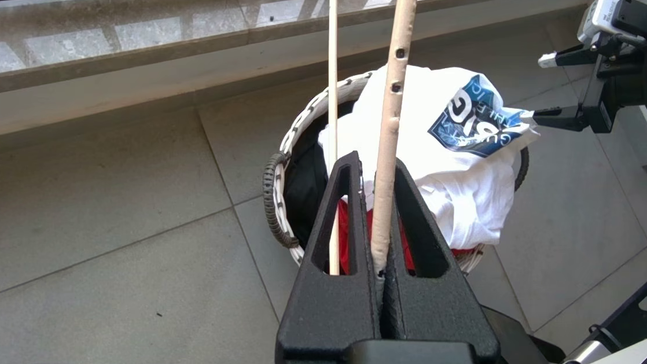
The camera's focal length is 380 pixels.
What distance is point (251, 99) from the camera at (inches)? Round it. It's roughly 36 in from the lens.
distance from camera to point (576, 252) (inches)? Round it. 45 in.
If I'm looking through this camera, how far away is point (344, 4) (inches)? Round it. Roughly 28 in from the viewpoint.
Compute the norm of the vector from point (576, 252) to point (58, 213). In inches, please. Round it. About 54 in apart.
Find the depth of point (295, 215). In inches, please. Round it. It's about 23 in away.
